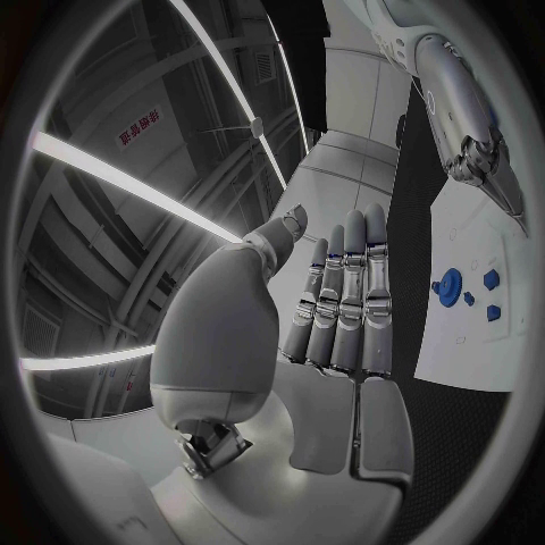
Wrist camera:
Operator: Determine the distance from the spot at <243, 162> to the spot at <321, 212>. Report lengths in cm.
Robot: 143.1 centimeters
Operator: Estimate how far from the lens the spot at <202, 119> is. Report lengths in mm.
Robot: 1836 millimeters
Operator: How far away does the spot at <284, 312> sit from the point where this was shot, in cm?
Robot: 118.8 centimeters
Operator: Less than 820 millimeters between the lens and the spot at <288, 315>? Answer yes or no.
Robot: no
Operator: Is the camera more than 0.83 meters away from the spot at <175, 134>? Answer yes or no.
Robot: yes
